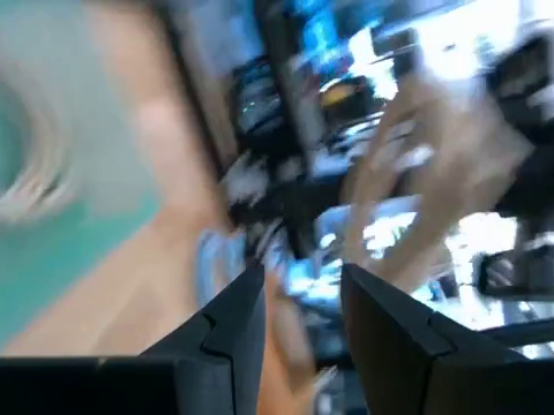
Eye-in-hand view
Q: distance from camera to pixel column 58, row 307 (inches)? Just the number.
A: 10.8
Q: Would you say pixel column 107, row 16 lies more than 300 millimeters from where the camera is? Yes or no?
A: Yes
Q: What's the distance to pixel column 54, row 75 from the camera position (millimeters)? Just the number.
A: 328
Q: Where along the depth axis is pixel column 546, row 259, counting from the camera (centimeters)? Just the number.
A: 21.0
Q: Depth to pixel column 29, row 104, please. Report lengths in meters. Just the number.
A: 0.275
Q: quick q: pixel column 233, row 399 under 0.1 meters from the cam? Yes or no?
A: Yes
